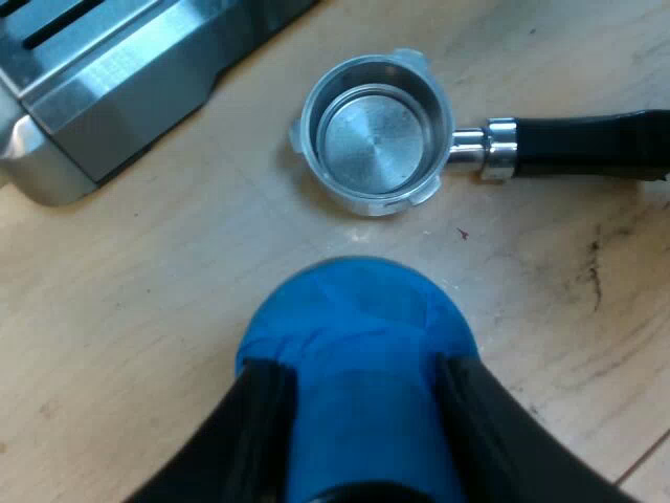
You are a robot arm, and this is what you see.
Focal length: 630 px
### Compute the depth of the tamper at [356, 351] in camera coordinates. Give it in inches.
4.1 in

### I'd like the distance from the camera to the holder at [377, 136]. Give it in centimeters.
26.3 cm

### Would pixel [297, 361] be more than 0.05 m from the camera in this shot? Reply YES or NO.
YES

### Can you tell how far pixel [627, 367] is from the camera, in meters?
0.277 m

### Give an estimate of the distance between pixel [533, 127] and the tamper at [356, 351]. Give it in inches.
7.6 in

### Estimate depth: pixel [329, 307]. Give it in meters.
0.117 m

